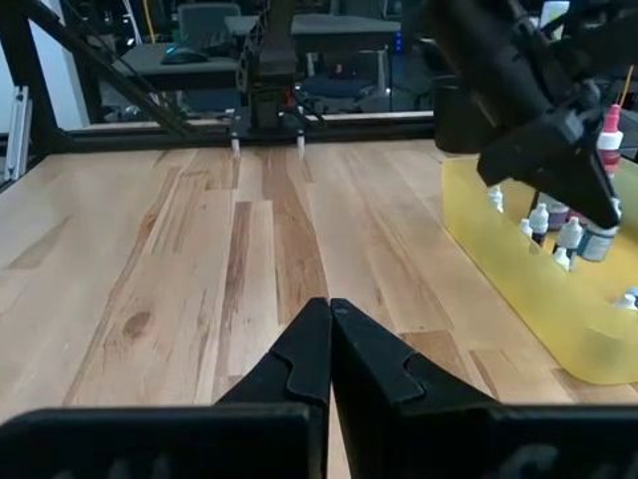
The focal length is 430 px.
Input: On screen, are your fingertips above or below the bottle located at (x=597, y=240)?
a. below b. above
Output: a
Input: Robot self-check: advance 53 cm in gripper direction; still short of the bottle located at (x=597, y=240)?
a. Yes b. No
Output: b
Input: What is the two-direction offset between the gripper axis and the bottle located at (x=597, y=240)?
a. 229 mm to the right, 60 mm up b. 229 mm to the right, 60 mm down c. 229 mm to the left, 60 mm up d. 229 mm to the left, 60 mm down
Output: b
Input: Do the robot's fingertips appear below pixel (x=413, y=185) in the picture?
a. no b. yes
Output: b
